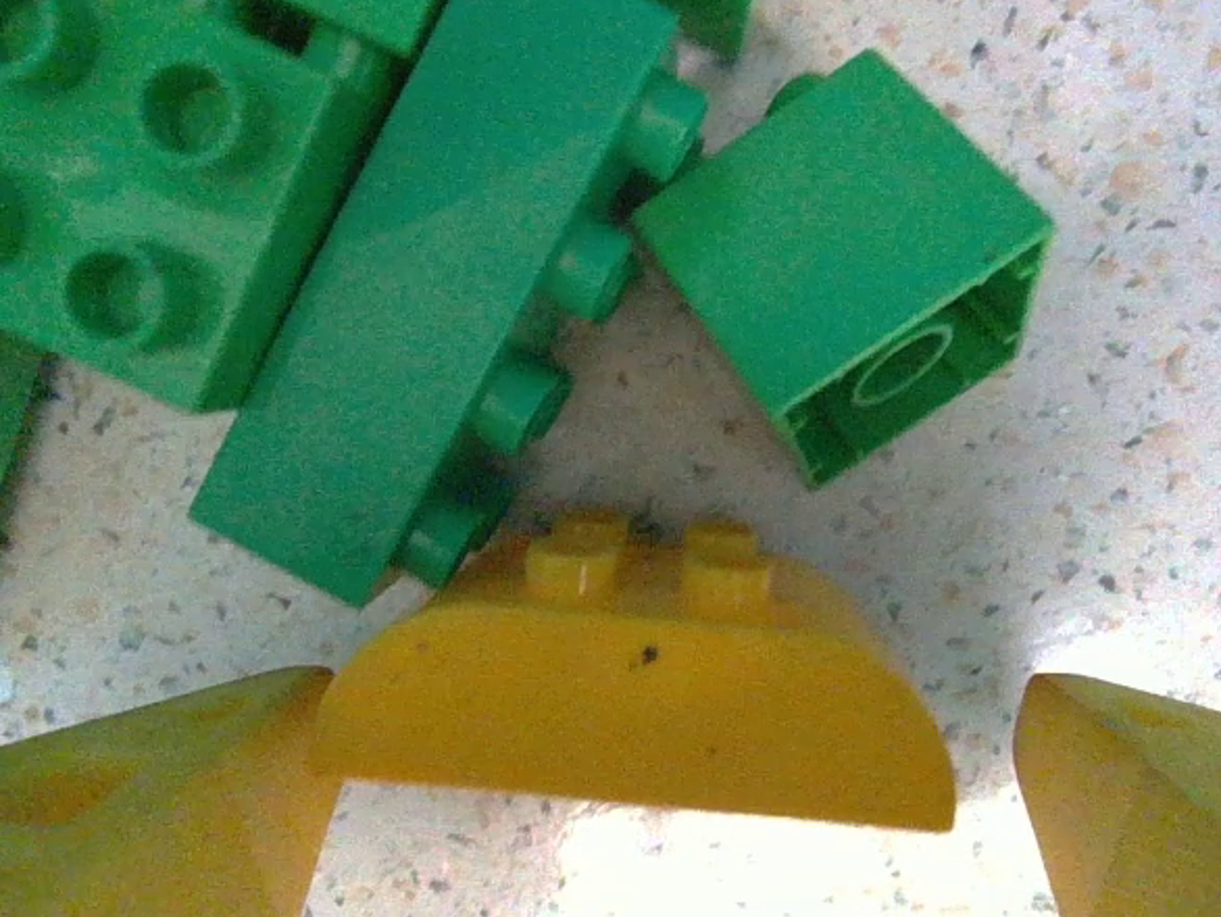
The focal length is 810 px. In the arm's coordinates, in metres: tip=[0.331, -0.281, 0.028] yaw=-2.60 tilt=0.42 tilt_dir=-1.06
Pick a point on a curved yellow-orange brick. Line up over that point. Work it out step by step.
Curved yellow-orange brick: pixel (624, 742)
Where the gripper would land: (677, 715)
Offset right in the image ≈ -0.005 m
Offset up in the image ≈ 0.004 m
Image right, in the arm's axes = (cos(yaw), sin(yaw)) = (cos(-2.60), sin(-2.60)) = (-0.857, -0.516)
Image up, in the arm's axes = (-sin(yaw), cos(yaw)) = (0.516, -0.857)
Move = offset right · image right + offset up · image up = -0.005 · (-0.857, -0.516) + 0.004 · (0.516, -0.857) = (0.006, -0.001) m
New position = tip + move = (0.331, -0.281) + (0.006, -0.001) = (0.337, -0.282) m
Length of the move = √(0.006² + (-0.001)²) = 0.006 m
Lined up to begin with (within 0.02 m)? 0.006 < 0.02, so yes
